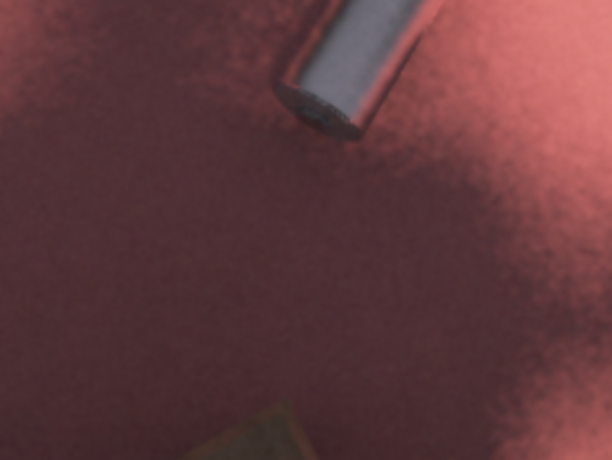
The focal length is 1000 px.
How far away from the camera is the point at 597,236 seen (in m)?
0.14

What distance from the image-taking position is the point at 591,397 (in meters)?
0.14

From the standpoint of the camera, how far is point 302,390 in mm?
136

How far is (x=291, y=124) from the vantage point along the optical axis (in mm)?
144

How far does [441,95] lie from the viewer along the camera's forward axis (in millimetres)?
145

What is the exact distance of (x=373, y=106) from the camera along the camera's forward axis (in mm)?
134

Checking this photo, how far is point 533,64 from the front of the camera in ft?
0.48

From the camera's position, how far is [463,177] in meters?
0.14
